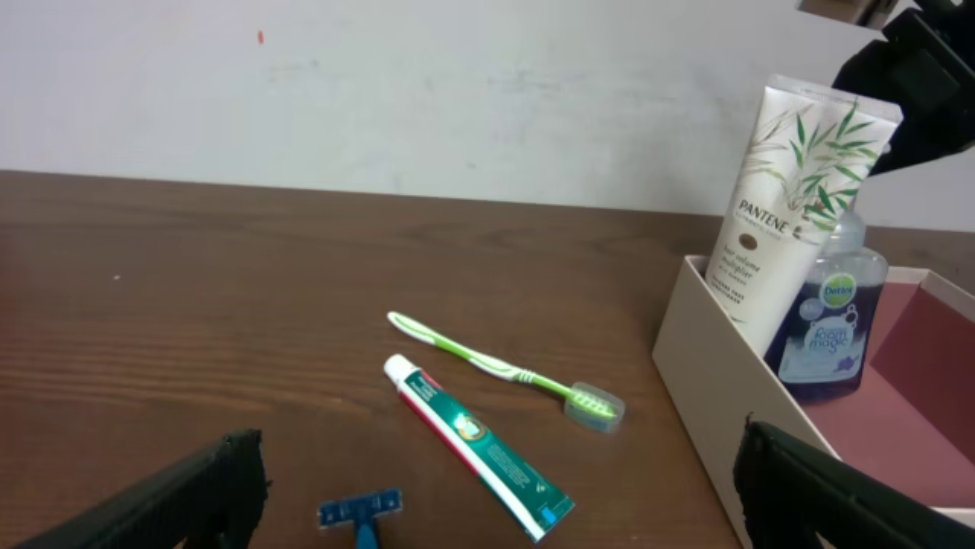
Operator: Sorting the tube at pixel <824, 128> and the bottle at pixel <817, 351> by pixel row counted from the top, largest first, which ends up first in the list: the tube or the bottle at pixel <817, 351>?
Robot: the bottle
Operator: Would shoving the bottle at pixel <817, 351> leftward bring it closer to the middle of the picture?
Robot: yes
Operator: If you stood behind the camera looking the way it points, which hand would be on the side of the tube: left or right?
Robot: right
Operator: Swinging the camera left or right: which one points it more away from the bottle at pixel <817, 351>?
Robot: left
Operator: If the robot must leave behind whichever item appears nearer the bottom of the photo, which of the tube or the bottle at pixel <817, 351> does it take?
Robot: the tube
